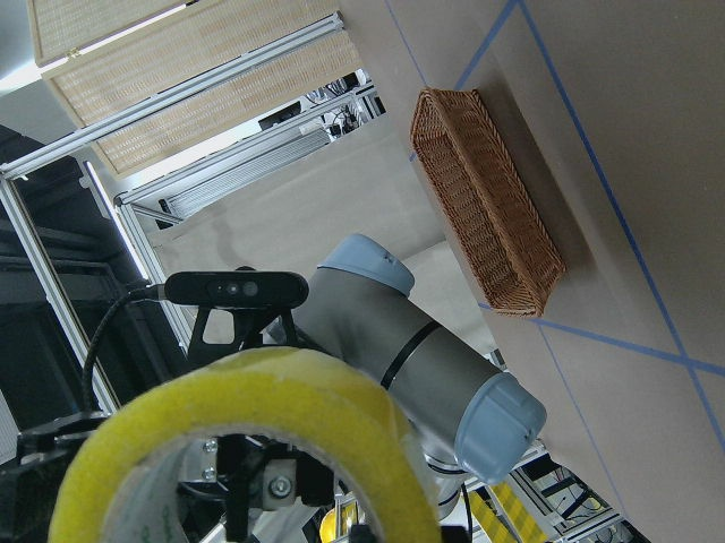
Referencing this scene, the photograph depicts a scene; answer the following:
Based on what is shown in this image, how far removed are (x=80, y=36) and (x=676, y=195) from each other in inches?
70.67

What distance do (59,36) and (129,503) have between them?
1949mm

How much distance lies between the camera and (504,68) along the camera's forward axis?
595 mm

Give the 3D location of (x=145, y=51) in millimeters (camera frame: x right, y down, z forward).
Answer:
(-681, -687, 1638)

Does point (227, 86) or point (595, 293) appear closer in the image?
point (595, 293)

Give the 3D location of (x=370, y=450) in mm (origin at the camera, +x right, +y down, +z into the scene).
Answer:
(2, 40, 115)

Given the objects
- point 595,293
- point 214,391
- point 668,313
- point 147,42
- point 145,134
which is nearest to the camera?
point 214,391

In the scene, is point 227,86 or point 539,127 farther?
point 227,86

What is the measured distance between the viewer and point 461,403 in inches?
14.98

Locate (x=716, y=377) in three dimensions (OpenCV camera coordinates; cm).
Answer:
(32.6, 9.9, 48.0)

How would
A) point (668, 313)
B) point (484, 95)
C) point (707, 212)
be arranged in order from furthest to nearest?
point (484, 95)
point (668, 313)
point (707, 212)

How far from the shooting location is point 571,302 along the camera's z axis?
726 millimetres

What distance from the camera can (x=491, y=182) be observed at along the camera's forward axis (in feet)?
2.203

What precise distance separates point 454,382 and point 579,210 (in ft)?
0.995

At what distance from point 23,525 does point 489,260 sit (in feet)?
2.477

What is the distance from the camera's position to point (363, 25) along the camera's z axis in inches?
43.33

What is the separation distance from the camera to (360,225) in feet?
6.090

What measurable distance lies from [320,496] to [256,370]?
153 mm

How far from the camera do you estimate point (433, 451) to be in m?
0.405

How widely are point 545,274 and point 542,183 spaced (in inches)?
4.55

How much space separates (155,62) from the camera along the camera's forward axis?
1.657 m

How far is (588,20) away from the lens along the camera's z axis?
0.421m

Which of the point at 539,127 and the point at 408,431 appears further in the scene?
the point at 539,127
